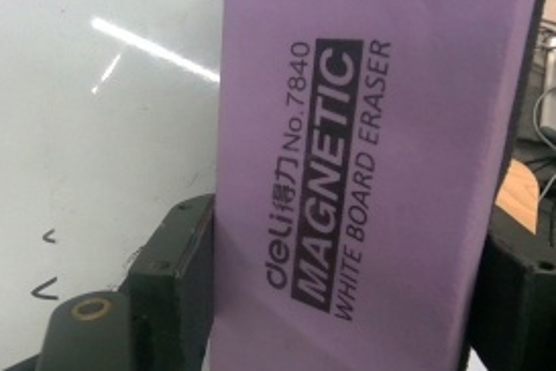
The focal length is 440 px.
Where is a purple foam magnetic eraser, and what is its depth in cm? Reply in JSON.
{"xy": [375, 43], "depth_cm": 6.6}
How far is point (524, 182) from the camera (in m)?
0.411
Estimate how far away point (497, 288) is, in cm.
7.3
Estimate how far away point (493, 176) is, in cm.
6.4
